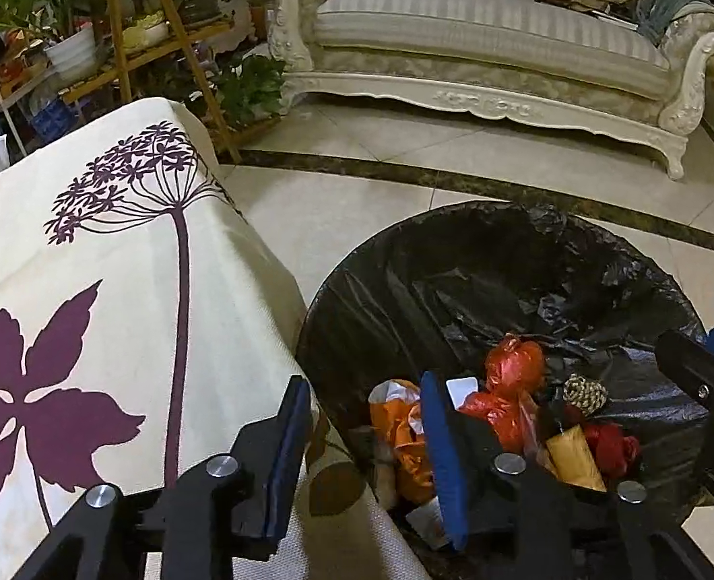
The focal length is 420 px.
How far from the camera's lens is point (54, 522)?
0.10 meters

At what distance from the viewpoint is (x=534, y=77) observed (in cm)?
116.1

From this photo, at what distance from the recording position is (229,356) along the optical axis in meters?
0.14

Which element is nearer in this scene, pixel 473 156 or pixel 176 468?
pixel 176 468

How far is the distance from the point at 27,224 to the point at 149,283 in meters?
0.14

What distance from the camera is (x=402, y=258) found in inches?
11.75

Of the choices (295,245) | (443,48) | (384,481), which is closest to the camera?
(384,481)

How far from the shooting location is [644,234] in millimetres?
1040

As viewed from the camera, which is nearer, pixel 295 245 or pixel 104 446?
pixel 104 446

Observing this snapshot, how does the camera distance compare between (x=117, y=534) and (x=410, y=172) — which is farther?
(x=410, y=172)

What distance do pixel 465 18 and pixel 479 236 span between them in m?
1.14

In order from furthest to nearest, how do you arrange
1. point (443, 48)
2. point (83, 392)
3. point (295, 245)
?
point (443, 48), point (295, 245), point (83, 392)

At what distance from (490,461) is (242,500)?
52 mm

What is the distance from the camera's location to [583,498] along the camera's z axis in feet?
0.23

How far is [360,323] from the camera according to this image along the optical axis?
262mm

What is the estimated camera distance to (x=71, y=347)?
0.14 metres

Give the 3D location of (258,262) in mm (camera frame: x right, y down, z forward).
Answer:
(-46, -13, 189)

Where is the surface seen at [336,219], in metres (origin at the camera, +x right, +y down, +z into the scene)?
(-0.056, -0.192, 1.123)

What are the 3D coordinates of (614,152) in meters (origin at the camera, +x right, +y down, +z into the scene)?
(0.993, -0.529, 1.309)

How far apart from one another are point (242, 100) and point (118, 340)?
125.5 cm

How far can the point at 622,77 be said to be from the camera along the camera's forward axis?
1.01 m

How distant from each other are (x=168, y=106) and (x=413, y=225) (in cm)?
22.3

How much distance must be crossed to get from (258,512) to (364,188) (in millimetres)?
1187
